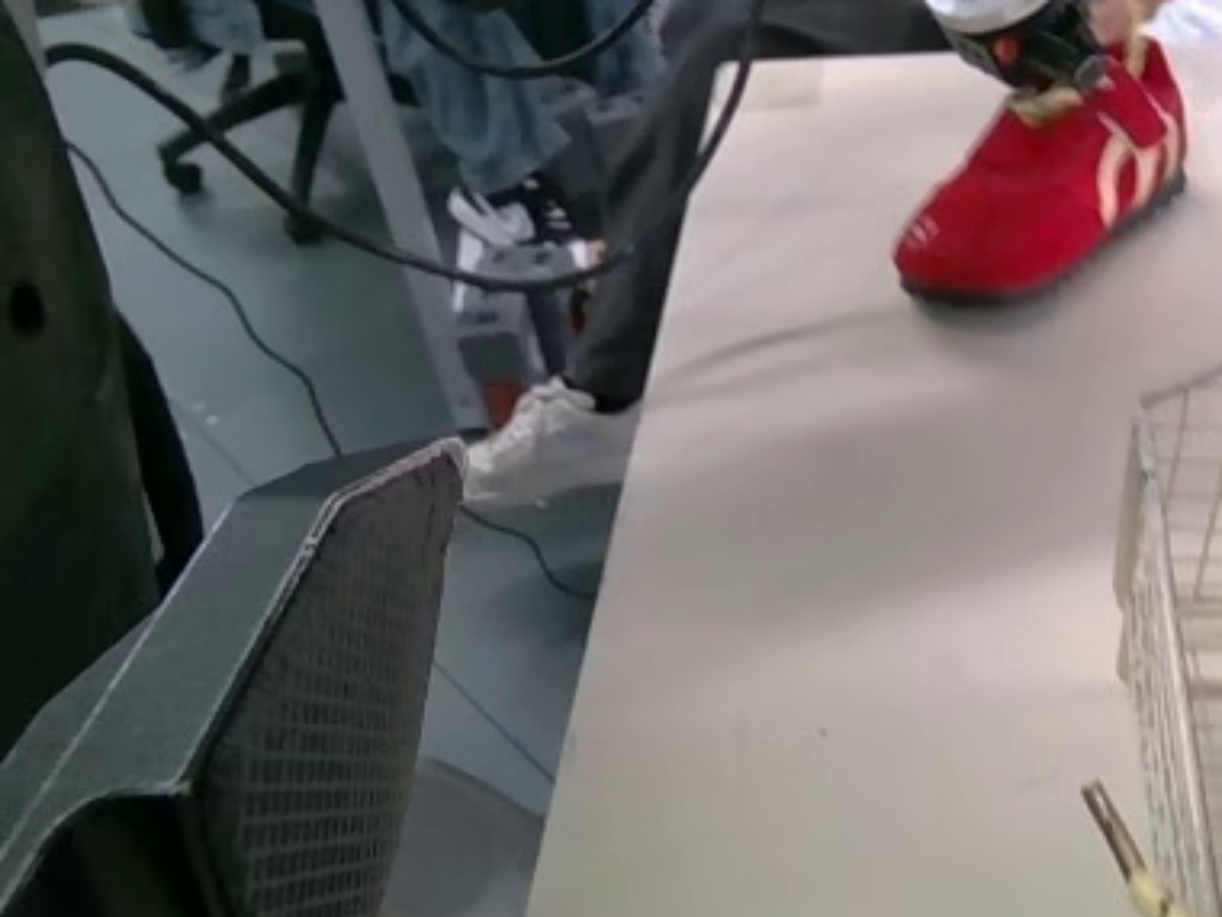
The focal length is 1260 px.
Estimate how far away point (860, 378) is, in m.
0.486
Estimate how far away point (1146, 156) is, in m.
0.507
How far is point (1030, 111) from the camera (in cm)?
49.7
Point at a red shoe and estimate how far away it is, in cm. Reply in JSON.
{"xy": [1072, 168], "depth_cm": 48.7}
